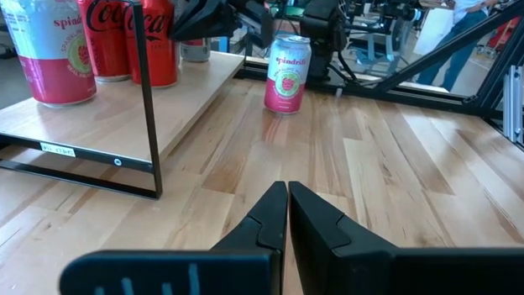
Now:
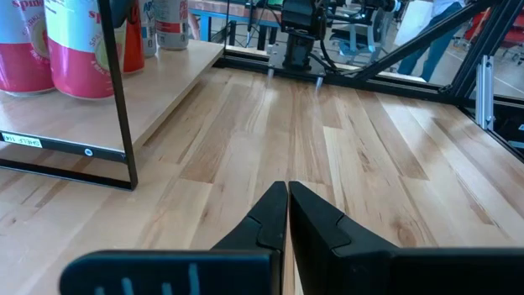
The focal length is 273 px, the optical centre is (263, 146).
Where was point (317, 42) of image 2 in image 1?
[336, 52]
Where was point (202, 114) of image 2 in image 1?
[223, 125]
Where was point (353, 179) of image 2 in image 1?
[375, 192]
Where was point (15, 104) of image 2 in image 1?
[52, 115]
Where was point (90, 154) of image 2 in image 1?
[119, 163]
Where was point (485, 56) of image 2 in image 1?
[513, 66]
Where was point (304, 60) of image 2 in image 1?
[323, 71]
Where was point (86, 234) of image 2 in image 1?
[115, 242]
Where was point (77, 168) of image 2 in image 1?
[105, 176]
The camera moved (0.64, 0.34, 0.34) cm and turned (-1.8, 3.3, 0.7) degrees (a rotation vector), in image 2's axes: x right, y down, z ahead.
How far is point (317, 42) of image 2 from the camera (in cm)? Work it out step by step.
Match in image 1: (336, 52)
Lens distortion: small
With the camera's turn undone = (336, 52) rotated by (1.8, -3.3, -0.7) degrees = (319, 43)
Disparity in x = 319 − 317 = 2 px, too small to triangulate
Depth by eye ≈ 62.4 cm
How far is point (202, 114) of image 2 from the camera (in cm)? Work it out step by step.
Match in image 1: (223, 125)
Lens distortion: small
With the camera's turn undone = (223, 125) rotated by (1.8, -3.3, -0.7) degrees = (206, 117)
Disparity in x = 206 − 202 = 4 px, too small to triangulate
Depth by eye ≈ 40.8 cm
